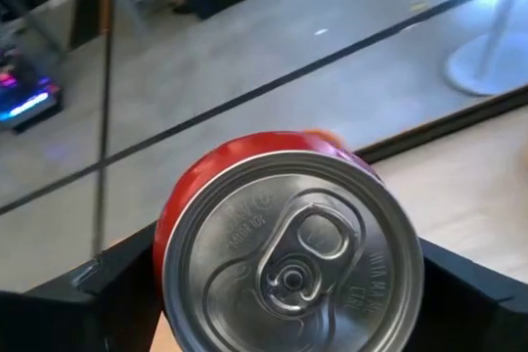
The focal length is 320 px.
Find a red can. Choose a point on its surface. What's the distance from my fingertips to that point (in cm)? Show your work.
Where the fingertips would meet: at (258, 234), depth ≈ 11.0 cm
Red can: at (290, 256), depth ≈ 7.3 cm
Forward = object depth - fingertip depth = 7.3 - 11.0 = -3.7 cm
Right of the fingertips ≈ 0.4 cm
Down from the fingertips ≈ -0.1 cm
Distance = sqrt(forward^2 + right^2 + down^2) = sqrt((-3.7)^2 + 0.4^2 + (-0.1)^2) = 3.7 cm
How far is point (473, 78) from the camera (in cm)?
147.7
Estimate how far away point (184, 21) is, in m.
2.818
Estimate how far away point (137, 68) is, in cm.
260.9
